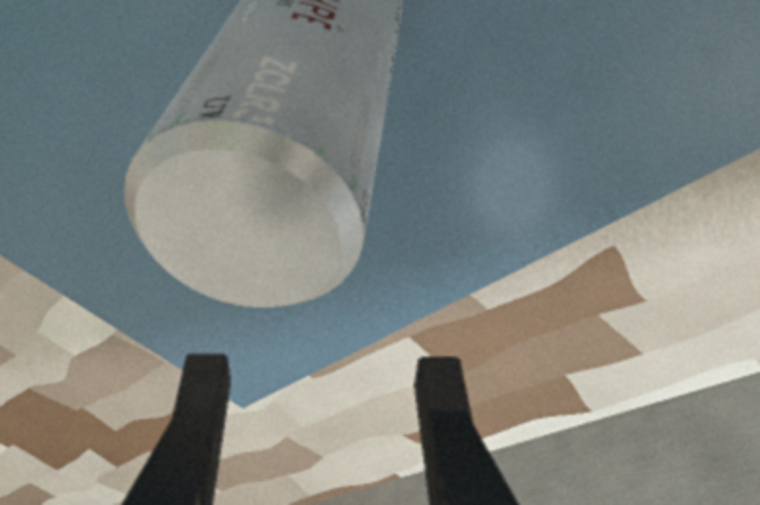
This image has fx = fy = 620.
Q1. With 400 mm more along my pointing direction, would I still be short of the surface at column 398, row 71?
A1. No

Q2. Horizontally speaking, is the surface at column 122, row 137 right of the tool tip?
A2. No

Q3. Moving forward 60 mm along where it's aimed, does the hand stay short of the can at pixel column 277, row 130?
A3. No

Q4. Where is the can at pixel column 277, row 130 left-right relative to the gripper fingers, and how far in mm? Count left as positive.
A4. 9

Q5. I need to line up with the surface at column 398, row 71. How far sideways in mm? Positive means left.
A5. -29

